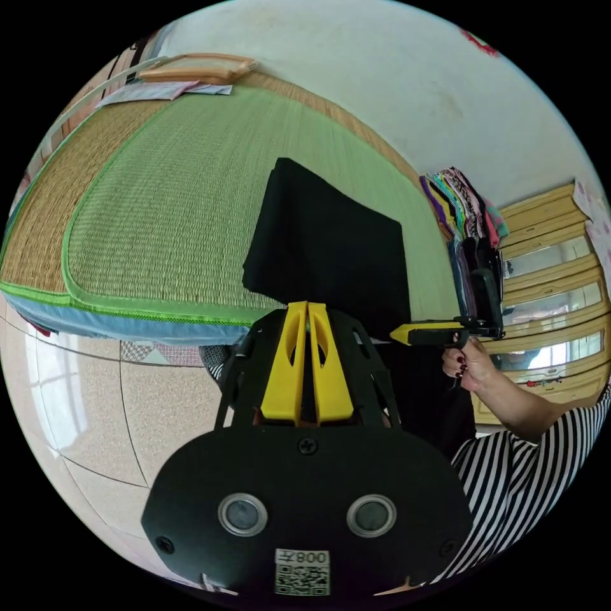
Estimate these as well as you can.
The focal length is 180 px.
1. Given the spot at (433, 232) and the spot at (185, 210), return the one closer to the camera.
the spot at (185, 210)
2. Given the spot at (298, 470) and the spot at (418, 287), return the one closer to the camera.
the spot at (298, 470)
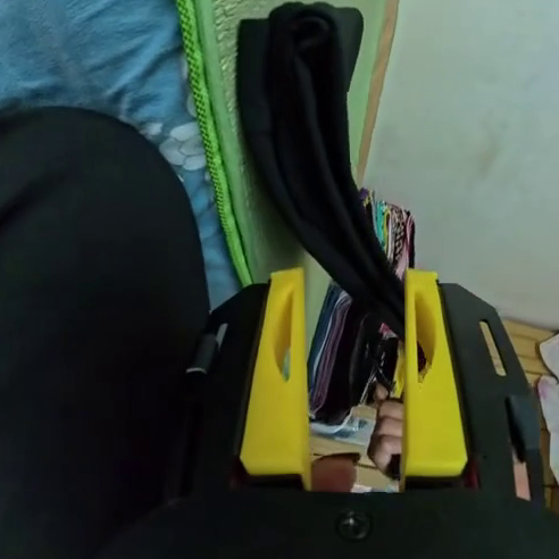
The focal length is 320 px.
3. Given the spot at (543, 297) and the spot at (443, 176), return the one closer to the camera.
the spot at (443, 176)
